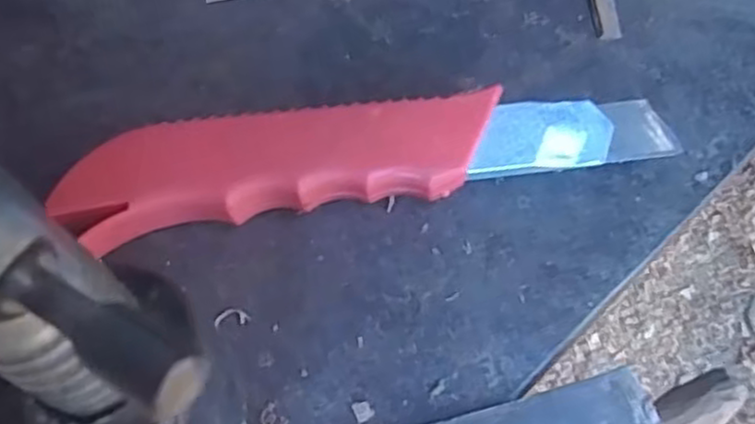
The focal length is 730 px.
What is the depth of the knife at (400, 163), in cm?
18.9
